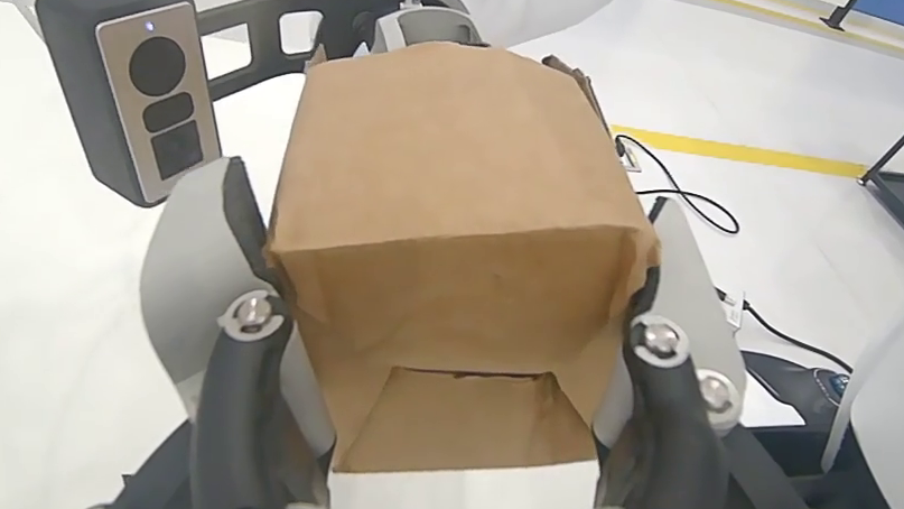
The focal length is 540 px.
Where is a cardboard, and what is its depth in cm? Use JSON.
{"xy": [462, 244], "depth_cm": 9.4}
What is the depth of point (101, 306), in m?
0.318
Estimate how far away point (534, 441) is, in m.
0.118
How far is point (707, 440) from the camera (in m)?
0.074
